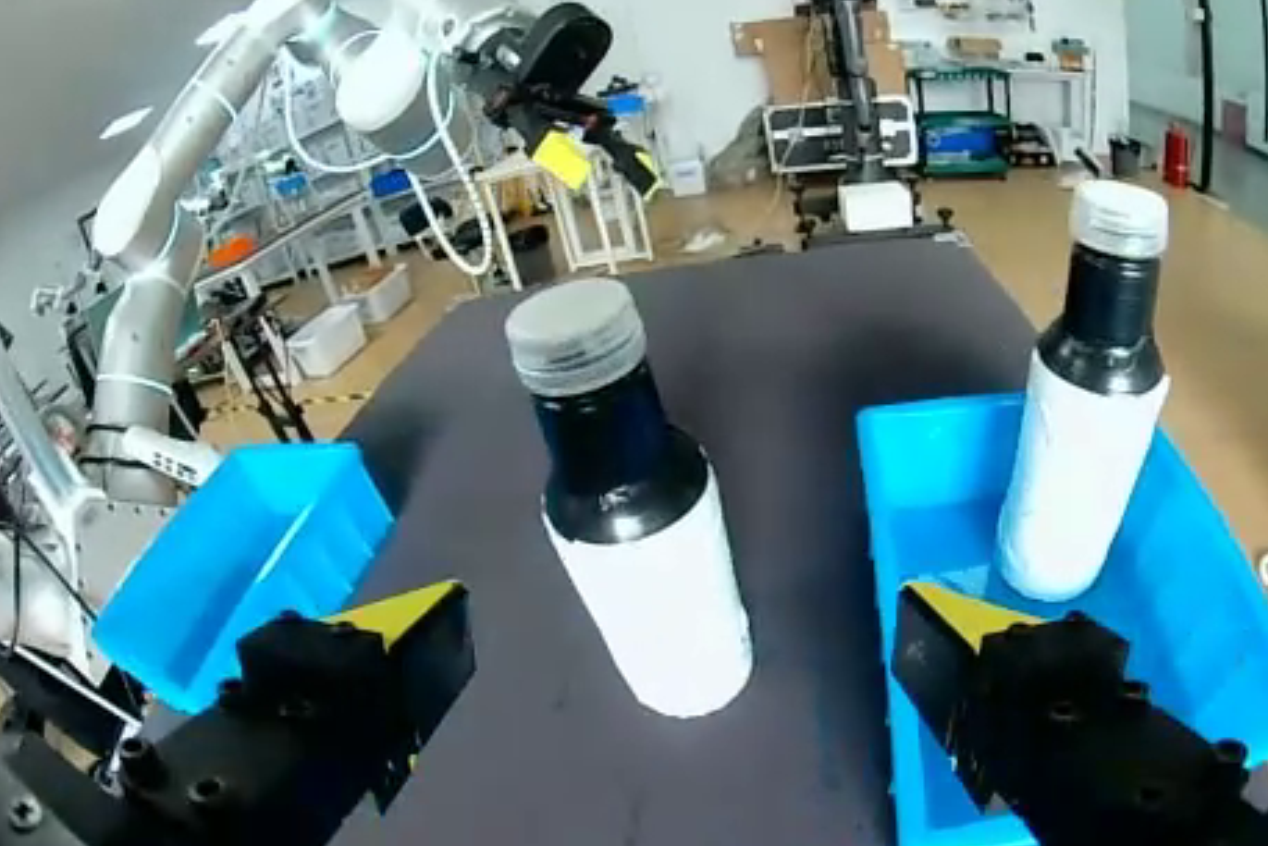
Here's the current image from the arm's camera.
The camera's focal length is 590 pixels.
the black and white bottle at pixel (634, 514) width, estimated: 2.4 in
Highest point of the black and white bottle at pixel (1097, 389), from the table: 8.0 in
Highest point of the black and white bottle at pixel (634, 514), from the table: 7.7 in
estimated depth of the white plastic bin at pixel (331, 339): 96.9 in
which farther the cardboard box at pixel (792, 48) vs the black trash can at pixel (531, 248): The cardboard box
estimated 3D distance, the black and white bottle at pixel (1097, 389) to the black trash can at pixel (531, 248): 112.2 in
